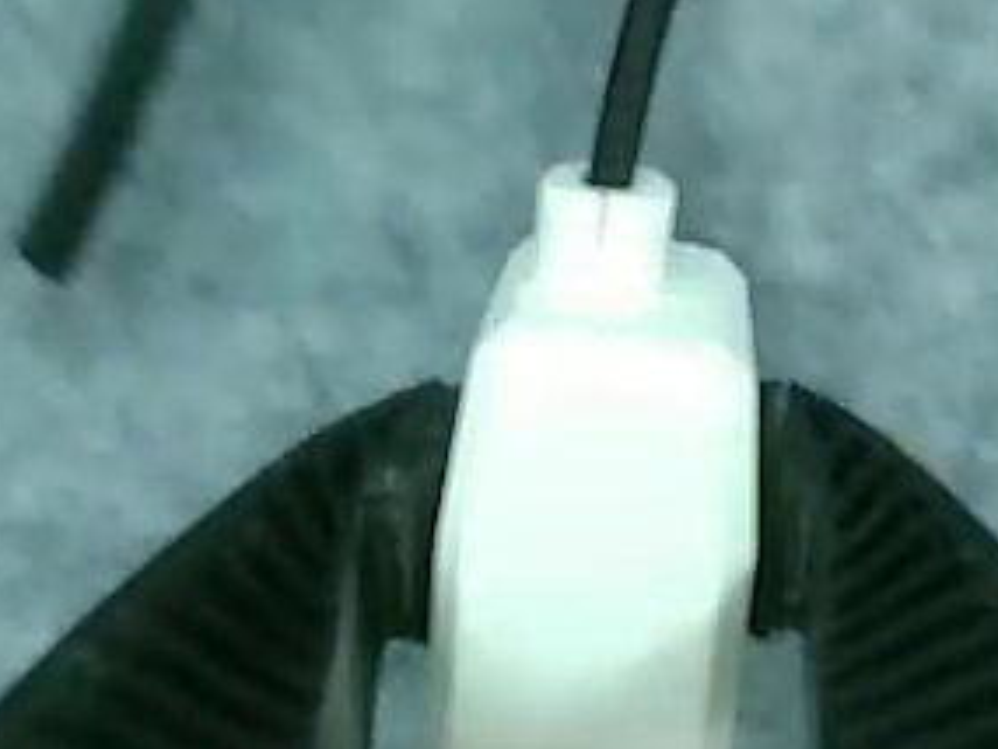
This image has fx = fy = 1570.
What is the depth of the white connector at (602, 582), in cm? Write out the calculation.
Physical size ≈ 2.2 cm
Edge pixels: (437, 572), (748, 592)
Size in the image = √((748 - 437)² + (592 - 572)²) = 312 px
Distance = focal length × physical size / size in the image = 1570 × 2.2 / 312 = 11.1 cm
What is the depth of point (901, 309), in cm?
12.4
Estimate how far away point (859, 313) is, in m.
0.125
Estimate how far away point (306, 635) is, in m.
0.097
